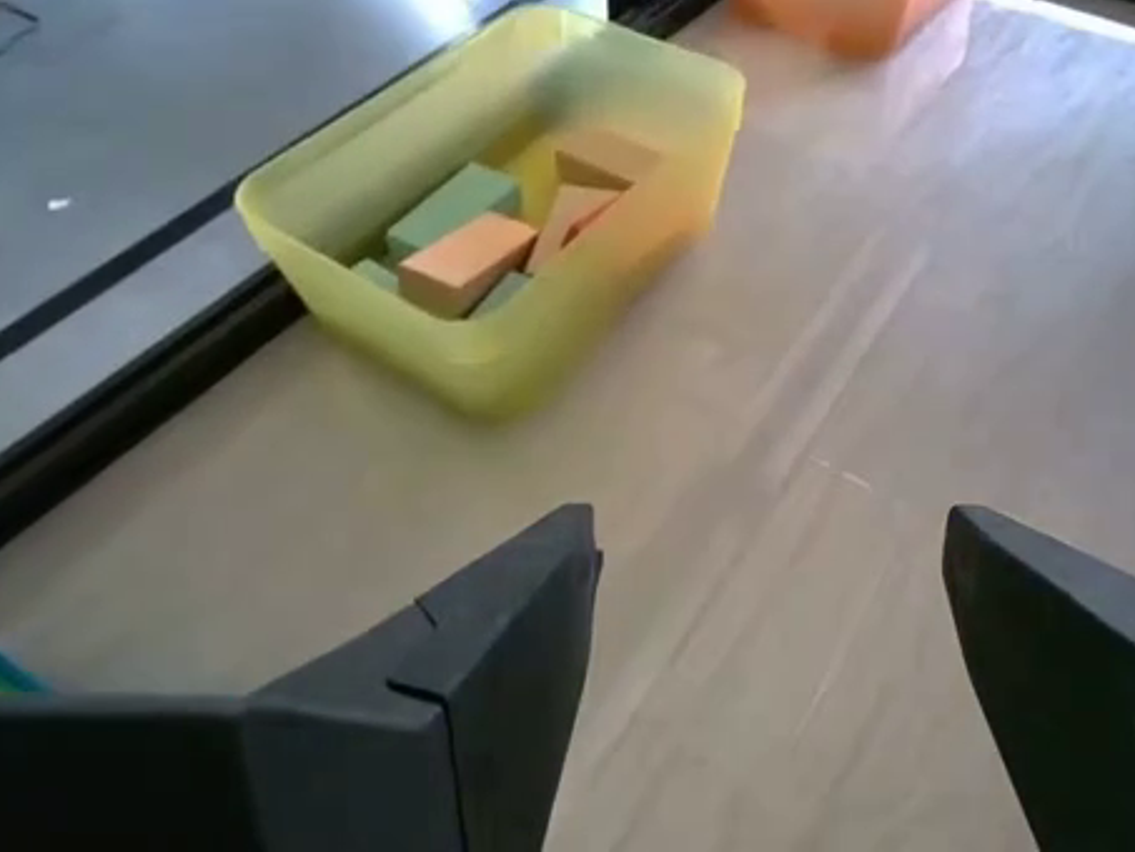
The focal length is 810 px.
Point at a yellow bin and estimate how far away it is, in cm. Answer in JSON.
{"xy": [554, 71], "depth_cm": 40.5}
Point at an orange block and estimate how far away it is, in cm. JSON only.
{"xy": [449, 274], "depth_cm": 32.7}
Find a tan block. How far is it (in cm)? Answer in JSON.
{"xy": [605, 161], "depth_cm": 39.3}
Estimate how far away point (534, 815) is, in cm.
8.3
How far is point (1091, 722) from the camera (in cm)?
7.3
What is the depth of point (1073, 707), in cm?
7.5
